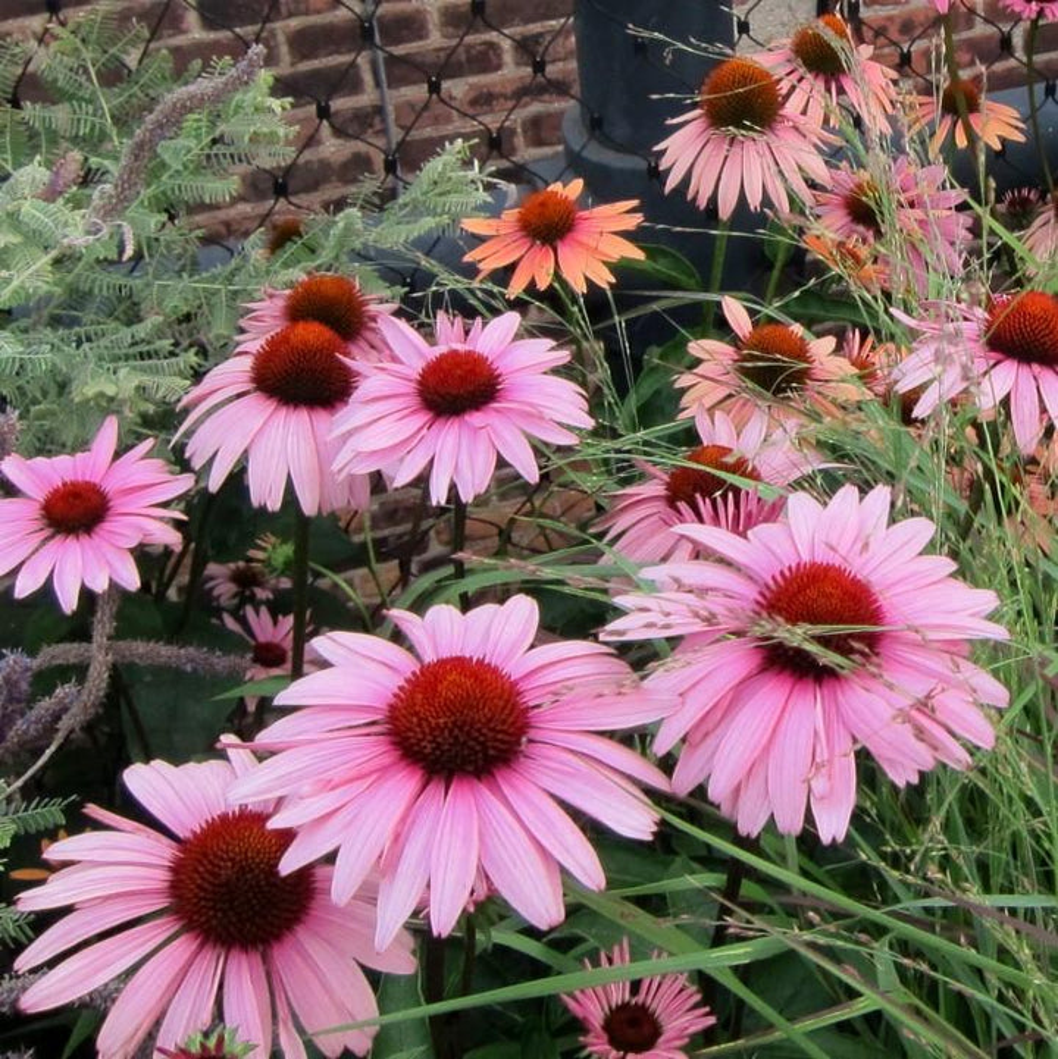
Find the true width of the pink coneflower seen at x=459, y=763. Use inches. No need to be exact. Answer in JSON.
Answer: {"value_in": 4}
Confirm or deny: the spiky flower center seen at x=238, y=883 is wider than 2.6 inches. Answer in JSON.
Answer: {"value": false}
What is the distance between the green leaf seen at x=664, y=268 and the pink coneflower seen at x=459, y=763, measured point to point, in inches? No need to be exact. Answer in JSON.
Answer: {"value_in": 17}
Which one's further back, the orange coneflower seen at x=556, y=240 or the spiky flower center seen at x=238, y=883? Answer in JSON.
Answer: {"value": "orange coneflower"}
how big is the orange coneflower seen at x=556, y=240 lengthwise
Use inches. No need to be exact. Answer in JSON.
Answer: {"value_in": 3}
